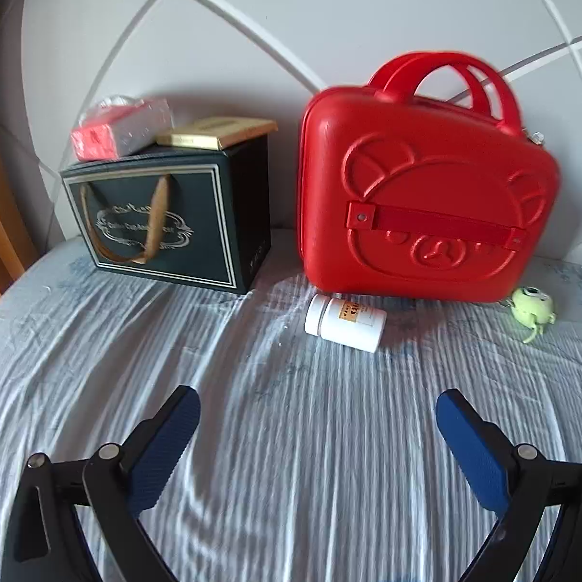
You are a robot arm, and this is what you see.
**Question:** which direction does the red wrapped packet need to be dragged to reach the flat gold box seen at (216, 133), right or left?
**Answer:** right

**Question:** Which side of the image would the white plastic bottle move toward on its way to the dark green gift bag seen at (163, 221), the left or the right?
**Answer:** left

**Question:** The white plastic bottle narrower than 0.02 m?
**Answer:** no

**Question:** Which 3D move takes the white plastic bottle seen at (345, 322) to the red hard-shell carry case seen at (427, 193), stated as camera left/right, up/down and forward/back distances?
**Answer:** right 0.074 m, up 0.122 m, back 0.045 m

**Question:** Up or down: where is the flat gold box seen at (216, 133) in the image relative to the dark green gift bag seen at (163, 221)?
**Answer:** up

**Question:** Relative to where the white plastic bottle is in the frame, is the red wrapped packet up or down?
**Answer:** up

